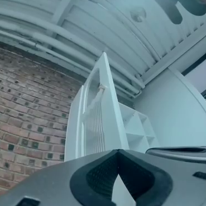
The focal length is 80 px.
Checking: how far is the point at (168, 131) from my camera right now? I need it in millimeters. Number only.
1011
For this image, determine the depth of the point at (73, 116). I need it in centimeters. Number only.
57.3
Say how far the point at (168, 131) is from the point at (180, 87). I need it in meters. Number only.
0.760
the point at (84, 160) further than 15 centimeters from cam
no
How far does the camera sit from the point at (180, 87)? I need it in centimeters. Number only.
105.4
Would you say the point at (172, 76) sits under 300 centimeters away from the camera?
yes
